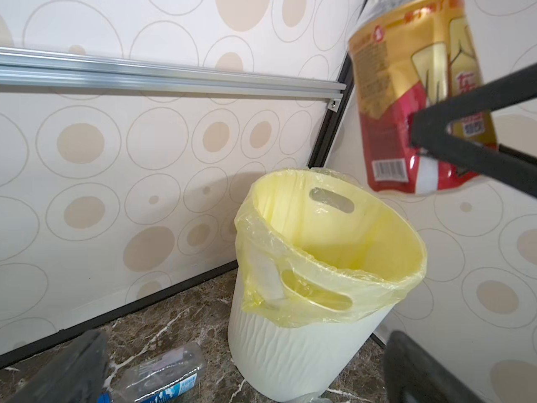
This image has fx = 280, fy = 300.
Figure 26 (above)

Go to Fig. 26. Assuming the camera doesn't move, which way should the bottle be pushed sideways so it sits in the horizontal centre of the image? left
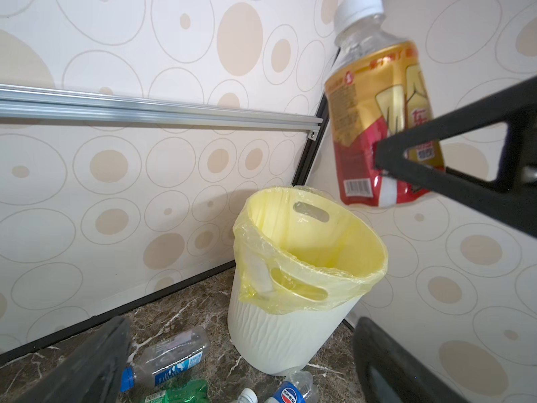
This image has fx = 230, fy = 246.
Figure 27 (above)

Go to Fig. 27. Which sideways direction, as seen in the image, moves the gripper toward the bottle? right
